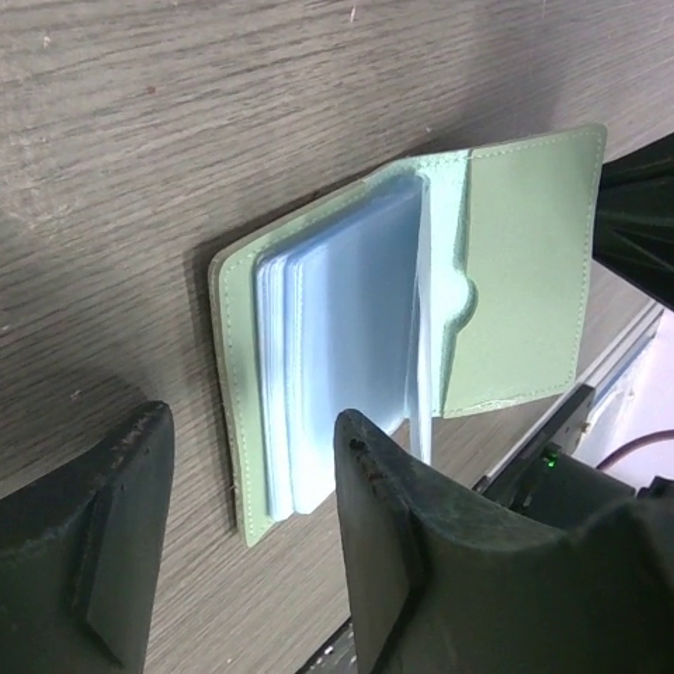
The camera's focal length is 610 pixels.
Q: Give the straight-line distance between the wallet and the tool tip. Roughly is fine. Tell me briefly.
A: About 67 mm.
